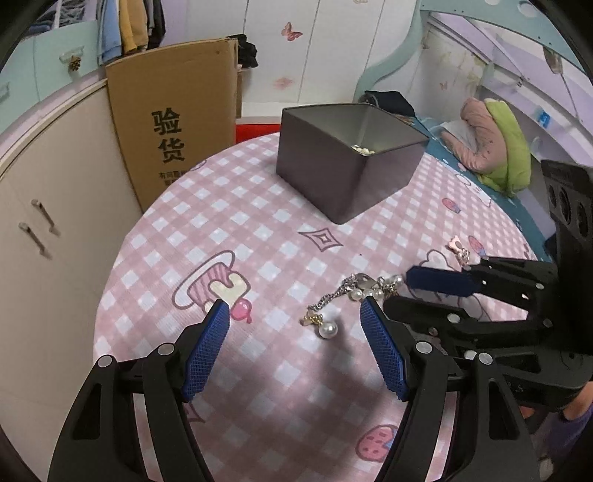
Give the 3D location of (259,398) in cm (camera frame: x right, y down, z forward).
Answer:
(-1.8, 8.2, 10.5)

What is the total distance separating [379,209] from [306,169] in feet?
0.272

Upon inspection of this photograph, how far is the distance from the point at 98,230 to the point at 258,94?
1.191 metres

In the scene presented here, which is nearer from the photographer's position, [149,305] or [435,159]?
[149,305]

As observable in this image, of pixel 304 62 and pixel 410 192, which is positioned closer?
pixel 410 192

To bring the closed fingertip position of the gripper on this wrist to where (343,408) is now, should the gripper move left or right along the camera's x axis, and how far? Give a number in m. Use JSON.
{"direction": "right", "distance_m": 0.029}

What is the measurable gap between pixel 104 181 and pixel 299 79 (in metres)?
1.231

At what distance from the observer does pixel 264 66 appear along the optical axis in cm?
105.2

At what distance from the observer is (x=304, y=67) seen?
1095 millimetres

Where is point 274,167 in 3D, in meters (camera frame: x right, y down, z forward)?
(-0.019, -0.084, 0.231)

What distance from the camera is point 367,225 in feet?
0.643

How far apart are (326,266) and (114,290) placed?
158 mm

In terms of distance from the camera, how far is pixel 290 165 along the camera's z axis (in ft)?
0.665

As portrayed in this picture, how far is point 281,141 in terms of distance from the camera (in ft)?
0.640

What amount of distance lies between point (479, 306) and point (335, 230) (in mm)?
159

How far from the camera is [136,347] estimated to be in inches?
4.22

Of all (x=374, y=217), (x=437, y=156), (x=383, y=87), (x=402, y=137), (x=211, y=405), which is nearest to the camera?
(x=211, y=405)

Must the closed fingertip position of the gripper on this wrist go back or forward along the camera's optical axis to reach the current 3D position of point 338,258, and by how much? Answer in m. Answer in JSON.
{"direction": "forward", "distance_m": 0.039}

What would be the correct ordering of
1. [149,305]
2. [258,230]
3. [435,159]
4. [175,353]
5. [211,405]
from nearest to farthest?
[175,353], [211,405], [149,305], [258,230], [435,159]

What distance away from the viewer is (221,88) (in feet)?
1.889

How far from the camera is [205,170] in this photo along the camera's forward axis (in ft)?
0.708

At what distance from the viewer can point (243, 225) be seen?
177 millimetres

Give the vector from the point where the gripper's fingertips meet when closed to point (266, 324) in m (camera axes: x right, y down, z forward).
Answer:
(-0.015, 0.012, 0.002)

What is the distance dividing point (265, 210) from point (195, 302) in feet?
0.312

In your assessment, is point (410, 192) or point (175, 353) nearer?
point (175, 353)

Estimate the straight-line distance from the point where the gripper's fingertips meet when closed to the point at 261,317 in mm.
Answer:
21

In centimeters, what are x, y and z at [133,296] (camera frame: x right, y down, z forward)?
(-10.8, 3.4, 12.7)
